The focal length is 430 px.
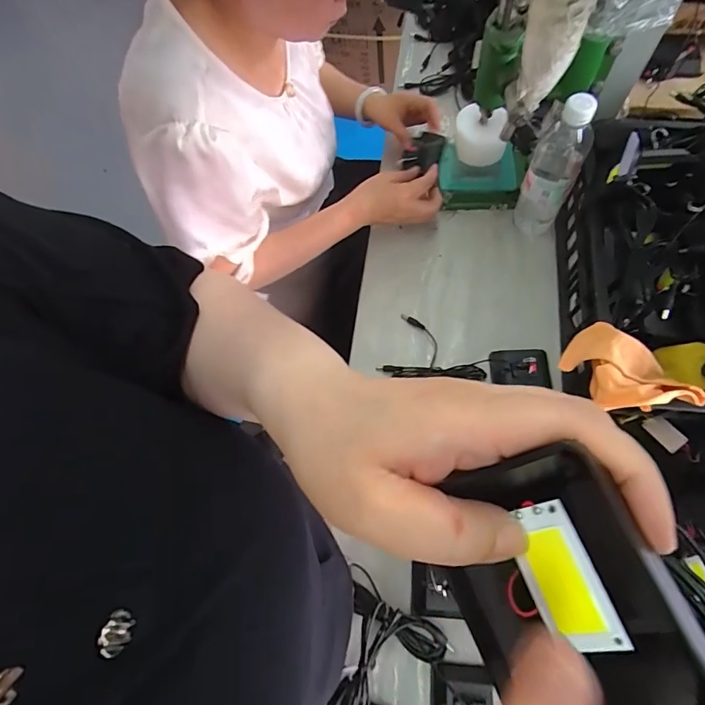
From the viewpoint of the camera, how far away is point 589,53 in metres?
0.49

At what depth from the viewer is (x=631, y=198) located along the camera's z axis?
1.606ft

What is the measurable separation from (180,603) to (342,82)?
0.83m

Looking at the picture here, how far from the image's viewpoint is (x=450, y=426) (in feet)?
0.44

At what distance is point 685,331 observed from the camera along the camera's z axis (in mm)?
467

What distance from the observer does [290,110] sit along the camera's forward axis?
1.999 feet

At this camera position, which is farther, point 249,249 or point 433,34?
point 433,34

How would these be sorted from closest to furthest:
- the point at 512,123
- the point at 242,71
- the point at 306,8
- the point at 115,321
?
the point at 115,321 → the point at 306,8 → the point at 512,123 → the point at 242,71

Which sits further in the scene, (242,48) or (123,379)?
(242,48)

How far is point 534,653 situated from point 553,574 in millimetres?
28

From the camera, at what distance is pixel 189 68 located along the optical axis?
0.47 metres

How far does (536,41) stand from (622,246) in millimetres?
248

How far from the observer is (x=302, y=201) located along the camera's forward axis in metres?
0.67

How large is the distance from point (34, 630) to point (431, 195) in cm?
66.3

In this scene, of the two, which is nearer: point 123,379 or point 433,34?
point 123,379

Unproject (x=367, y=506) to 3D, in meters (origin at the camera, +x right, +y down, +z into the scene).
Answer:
(0.005, 0.048, 0.141)

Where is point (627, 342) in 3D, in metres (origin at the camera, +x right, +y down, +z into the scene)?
(0.296, -0.012, 0.448)

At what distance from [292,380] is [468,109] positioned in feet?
1.98

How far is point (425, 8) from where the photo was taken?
3.013 feet

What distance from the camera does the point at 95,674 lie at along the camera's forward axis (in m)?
0.17

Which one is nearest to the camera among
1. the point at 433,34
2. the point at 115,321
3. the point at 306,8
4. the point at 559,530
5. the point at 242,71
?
the point at 559,530

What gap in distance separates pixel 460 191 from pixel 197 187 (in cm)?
41.0

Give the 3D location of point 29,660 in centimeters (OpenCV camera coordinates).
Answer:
(-10.1, 9.7, 15.2)
